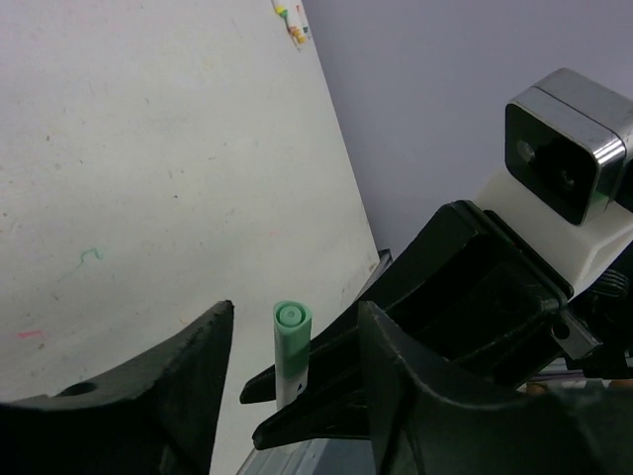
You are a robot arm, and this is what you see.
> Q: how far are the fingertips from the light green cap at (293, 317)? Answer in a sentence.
Distance from the claw tips to the light green cap at (293, 317) is estimated at 0.028 m.
